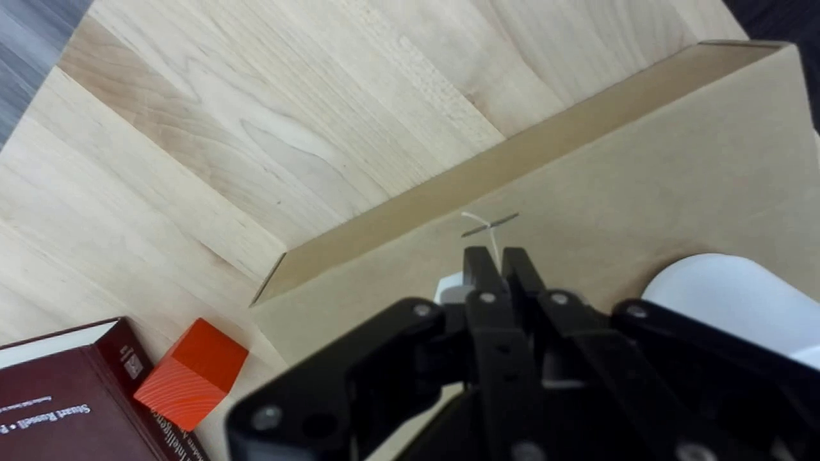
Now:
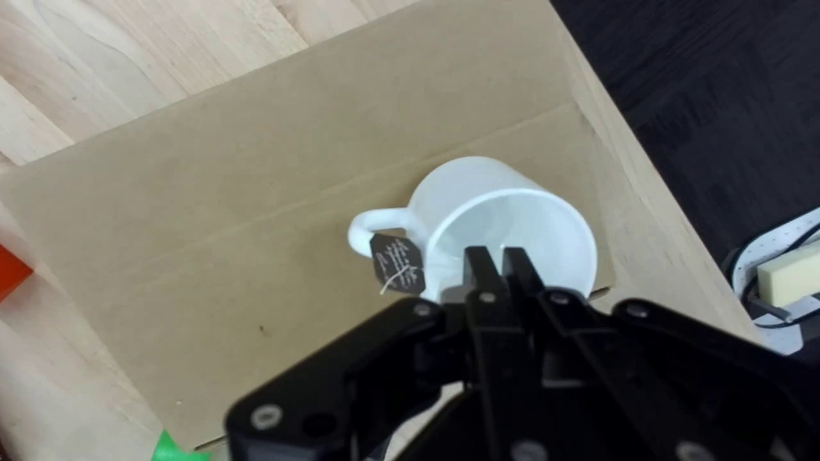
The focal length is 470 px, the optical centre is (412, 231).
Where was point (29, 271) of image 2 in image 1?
[246, 353]
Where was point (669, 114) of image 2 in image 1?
hidden
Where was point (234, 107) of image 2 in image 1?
[466, 229]
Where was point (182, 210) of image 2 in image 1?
hidden
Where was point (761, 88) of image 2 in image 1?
out of view
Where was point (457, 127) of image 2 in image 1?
[691, 224]
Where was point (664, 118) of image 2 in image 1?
hidden
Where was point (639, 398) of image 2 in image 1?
on the gripper
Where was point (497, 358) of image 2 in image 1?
on the gripper
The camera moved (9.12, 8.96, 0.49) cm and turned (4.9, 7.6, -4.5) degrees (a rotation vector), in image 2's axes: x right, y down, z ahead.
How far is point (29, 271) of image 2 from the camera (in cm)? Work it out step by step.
Match in image 1: (246, 353)
Lens distortion: small
Corrected for the turn = (246, 353) rotated by (-4.9, -7.6, 4.5) degrees = (155, 389)
Parallax in x = 155 - 29 = 126 px
Pixels from centre = 155 - 412 = -257 px
Depth = (focal length * move right - pixels from centre * move ahead) / parallax = (470 * 9.12 - (-257) * 0.49) / 126 = (4286.4 - (-125.93)) / 126 = 4412.33 / 126 = 35.0 cm
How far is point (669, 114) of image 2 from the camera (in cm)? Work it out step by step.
Match in image 1: hidden, so can't triangulate
Depth ≈ 128.3 cm
